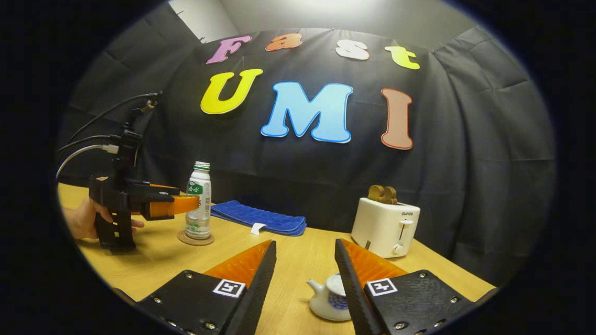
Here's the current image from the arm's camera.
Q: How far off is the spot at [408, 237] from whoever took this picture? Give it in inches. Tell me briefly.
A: I'd say 12 in.
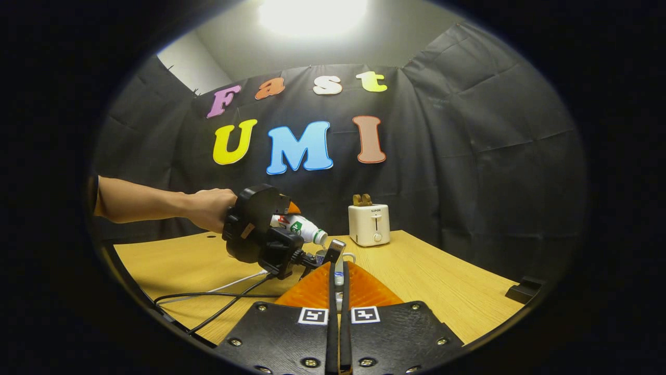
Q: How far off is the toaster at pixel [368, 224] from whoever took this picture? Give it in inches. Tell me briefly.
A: I'd say 22 in.
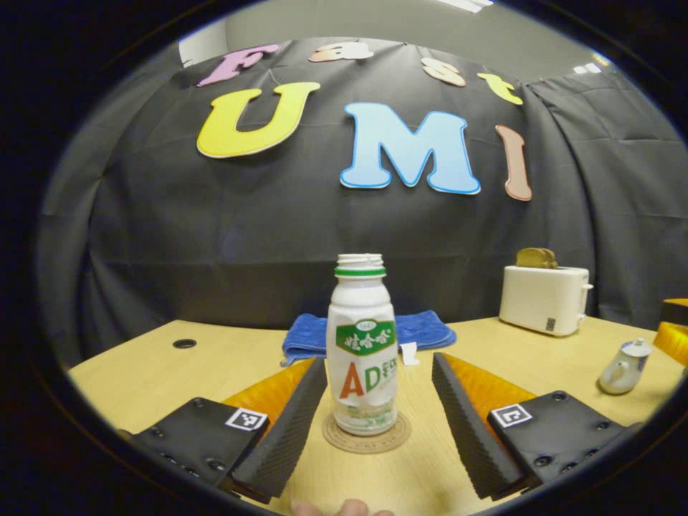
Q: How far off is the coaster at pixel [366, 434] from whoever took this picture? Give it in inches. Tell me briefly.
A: I'd say 6 in.
